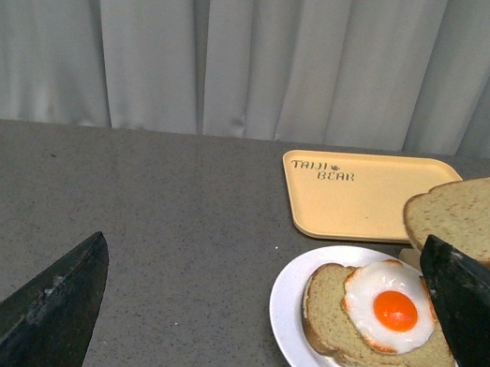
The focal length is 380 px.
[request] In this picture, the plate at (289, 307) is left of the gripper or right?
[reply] Right.
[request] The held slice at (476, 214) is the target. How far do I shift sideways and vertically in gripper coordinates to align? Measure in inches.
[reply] 8.6in to the right, 5.2in down.
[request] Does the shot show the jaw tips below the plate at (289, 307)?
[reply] No.
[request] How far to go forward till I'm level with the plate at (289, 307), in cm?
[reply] About 19.3cm.
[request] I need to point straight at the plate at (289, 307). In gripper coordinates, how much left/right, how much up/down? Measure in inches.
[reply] 2.2in to the right, 9.8in down.
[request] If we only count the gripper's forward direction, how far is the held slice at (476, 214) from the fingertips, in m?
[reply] About 0.198m.
